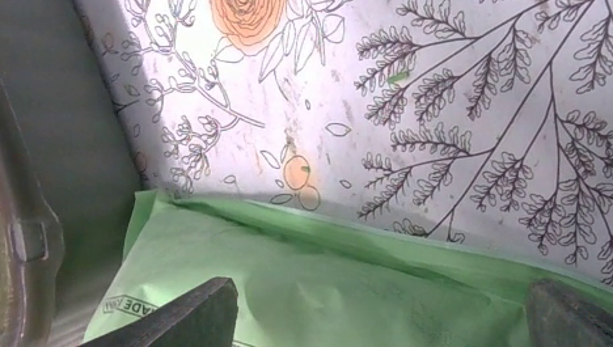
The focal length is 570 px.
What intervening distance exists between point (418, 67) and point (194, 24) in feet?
0.326

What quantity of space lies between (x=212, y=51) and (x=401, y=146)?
0.088 metres

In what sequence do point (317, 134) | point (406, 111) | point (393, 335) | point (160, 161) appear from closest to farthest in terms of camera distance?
point (393, 335) → point (406, 111) → point (317, 134) → point (160, 161)

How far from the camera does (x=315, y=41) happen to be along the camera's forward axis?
7.30 inches

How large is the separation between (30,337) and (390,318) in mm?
138

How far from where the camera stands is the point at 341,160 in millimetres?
184

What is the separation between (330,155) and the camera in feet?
0.611

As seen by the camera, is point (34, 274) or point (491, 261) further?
point (34, 274)

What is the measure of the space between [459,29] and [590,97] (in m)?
0.040

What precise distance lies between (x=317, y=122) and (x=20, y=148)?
3.90 inches

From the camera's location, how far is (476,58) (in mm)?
148

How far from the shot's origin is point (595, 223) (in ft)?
0.429

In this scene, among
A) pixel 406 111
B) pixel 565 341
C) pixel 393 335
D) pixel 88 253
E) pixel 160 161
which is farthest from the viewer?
pixel 160 161

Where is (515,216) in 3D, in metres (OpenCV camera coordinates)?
(0.056, 0.011, 0.145)

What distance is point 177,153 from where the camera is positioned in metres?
0.241

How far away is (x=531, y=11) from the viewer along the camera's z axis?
0.137 metres

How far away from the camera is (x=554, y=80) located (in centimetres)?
13.5

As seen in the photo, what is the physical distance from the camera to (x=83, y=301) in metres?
0.231

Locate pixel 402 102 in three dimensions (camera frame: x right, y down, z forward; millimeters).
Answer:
(28, -21, 165)

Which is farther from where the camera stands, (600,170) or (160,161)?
(160,161)

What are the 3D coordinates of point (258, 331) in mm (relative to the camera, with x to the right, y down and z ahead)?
(-13, 44, 158)

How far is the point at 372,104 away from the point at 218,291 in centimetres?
7.3
